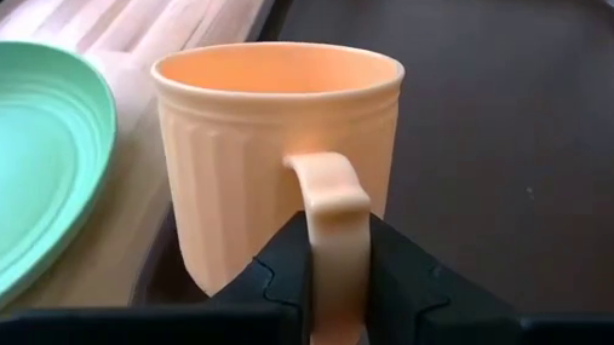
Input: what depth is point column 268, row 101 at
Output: 96 millimeters.
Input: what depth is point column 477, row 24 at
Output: 367 millimeters.
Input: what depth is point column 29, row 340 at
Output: 36 millimeters.
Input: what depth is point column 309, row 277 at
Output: 76 millimeters.
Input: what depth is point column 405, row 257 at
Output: 77 millimeters.
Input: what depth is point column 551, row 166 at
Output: 268 millimeters.
